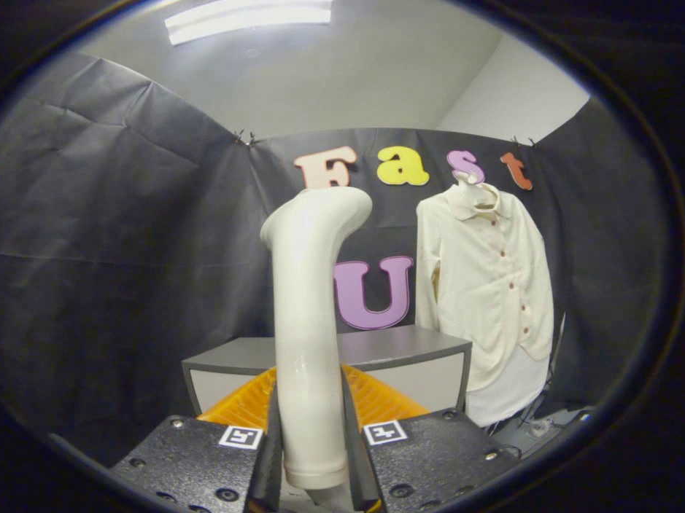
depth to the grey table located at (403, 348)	0.387 m
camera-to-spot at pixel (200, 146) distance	0.634 m
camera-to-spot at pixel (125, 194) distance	0.356 m
